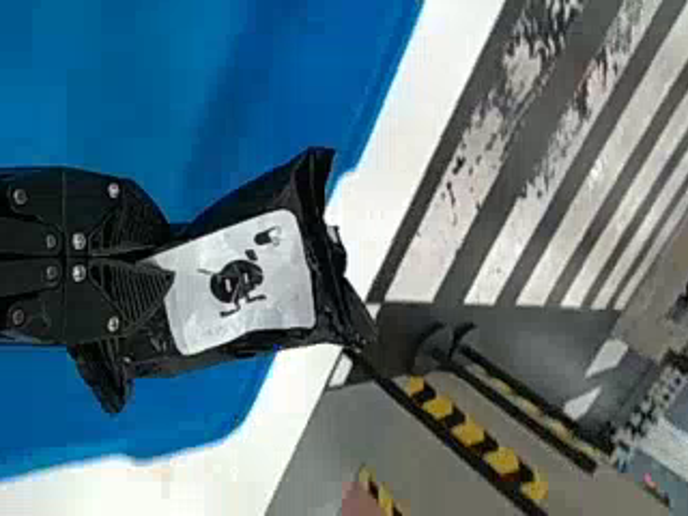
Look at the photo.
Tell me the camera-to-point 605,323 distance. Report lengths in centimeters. 536.1
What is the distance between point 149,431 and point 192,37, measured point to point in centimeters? 23.3
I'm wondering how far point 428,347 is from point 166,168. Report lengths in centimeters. 230.2
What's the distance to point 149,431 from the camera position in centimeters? 27.6
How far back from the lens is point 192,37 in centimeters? 25.3
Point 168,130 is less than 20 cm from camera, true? Nope.
